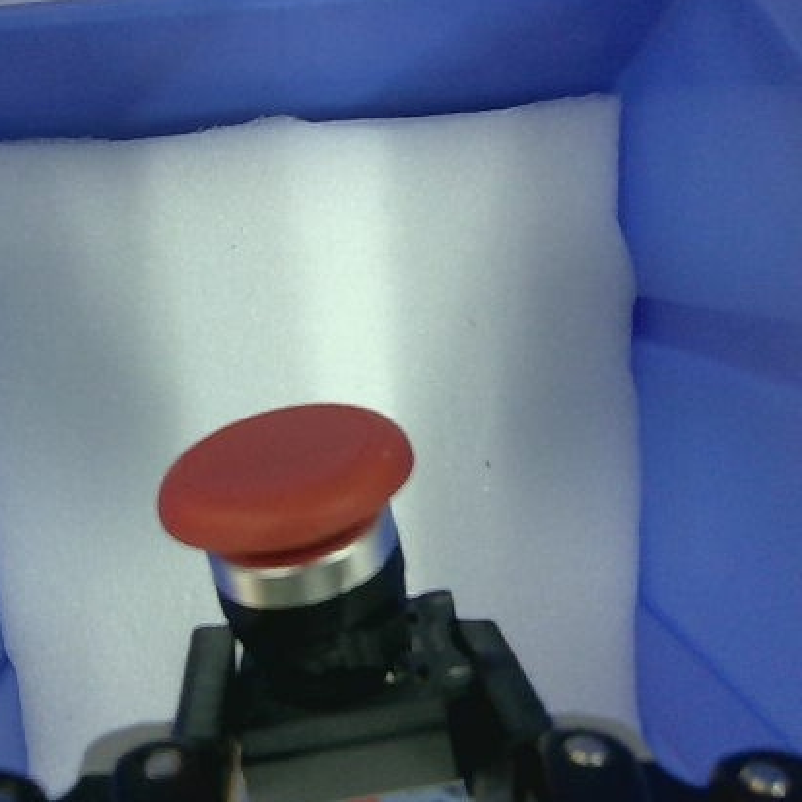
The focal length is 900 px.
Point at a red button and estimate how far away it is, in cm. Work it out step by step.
Location: (284, 486)
Endpoints: (168, 533), (406, 438)
Apparent span = sqrt((406 - 168)^2 + (533 - 438)^2) = 256 px
Physical span: about 4.1 cm
Depth = focal length * physical span / apparent span = 900 * 4.1 / 256 = 14.4 cm
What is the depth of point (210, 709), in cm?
12.8
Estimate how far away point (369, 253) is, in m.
0.246
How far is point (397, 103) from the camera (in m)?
0.239
